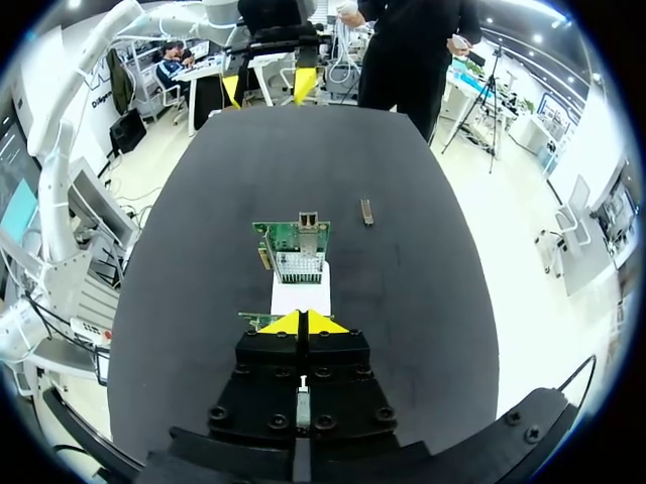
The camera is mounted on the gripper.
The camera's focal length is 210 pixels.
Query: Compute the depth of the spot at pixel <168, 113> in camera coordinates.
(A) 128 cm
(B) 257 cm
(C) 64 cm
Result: (B) 257 cm
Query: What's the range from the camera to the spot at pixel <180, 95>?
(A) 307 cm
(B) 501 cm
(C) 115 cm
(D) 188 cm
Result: (D) 188 cm
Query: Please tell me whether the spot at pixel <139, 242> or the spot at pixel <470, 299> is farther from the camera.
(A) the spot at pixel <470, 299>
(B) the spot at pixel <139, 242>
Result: (B) the spot at pixel <139, 242>
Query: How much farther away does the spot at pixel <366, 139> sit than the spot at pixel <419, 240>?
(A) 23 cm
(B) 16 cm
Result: (B) 16 cm
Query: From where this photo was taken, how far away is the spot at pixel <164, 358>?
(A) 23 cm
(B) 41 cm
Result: (A) 23 cm
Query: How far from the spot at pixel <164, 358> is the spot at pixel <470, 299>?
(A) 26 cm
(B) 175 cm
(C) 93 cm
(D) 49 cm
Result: (D) 49 cm
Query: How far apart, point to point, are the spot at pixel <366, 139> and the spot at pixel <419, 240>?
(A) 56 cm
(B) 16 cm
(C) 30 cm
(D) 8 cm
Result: (C) 30 cm
